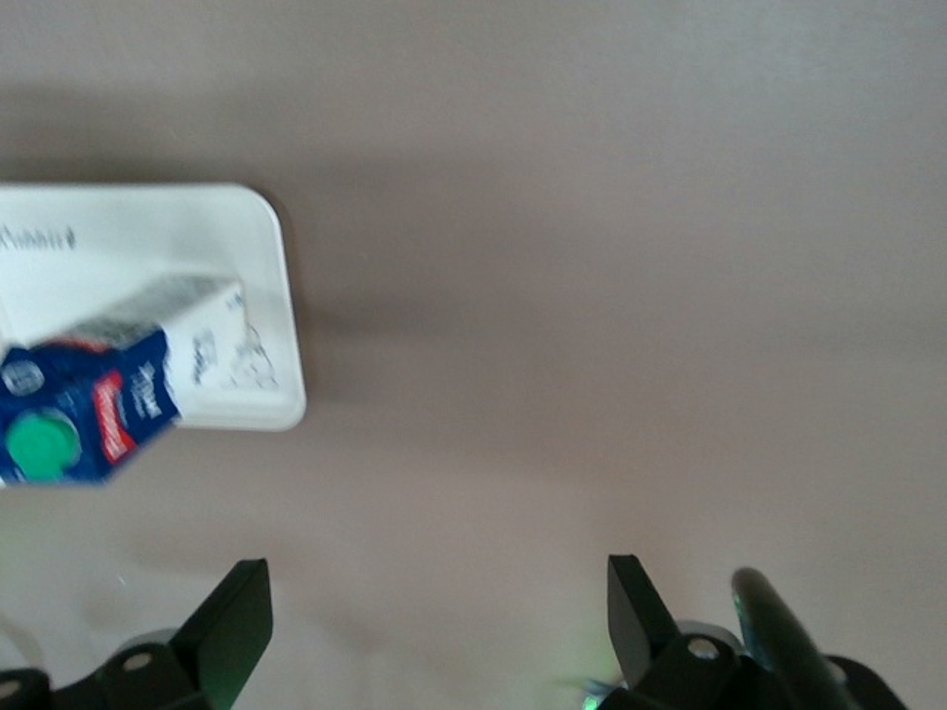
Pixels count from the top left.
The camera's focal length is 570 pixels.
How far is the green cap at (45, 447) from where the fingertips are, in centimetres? 27.6
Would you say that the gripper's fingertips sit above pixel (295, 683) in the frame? yes
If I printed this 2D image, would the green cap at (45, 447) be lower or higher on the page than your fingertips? higher
